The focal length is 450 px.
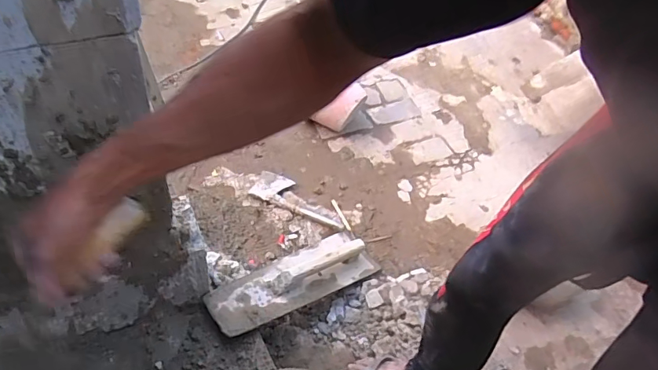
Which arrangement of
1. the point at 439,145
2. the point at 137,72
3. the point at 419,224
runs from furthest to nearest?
the point at 439,145 → the point at 419,224 → the point at 137,72

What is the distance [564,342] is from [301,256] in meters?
0.68

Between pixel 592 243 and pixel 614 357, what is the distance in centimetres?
13.7

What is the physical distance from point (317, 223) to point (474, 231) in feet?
1.56

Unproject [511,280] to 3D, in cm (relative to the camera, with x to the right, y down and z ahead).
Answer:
(23.7, 12.7, 61.7)

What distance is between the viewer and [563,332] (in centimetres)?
117.5

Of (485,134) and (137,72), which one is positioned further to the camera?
(485,134)

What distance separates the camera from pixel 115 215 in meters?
0.42

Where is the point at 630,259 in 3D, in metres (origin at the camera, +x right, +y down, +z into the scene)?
(0.341, 0.086, 0.547)

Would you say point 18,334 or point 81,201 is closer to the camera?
point 81,201

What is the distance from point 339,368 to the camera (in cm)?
102.9

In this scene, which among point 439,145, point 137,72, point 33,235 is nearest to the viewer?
point 33,235

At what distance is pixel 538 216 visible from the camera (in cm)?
58.5

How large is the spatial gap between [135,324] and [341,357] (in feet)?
1.54

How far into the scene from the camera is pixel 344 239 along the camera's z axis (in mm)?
1278

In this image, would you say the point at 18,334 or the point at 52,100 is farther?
the point at 18,334

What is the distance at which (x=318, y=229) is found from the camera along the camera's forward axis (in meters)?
1.29

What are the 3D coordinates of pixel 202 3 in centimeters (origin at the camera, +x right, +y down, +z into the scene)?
(-54.7, -78.0, 194.4)

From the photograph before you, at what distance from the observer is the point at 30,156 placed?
52.9 cm

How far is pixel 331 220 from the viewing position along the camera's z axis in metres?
1.33

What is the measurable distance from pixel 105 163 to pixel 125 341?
1.984ft

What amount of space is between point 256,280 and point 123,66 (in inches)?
24.39

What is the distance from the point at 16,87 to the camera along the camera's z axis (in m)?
0.47
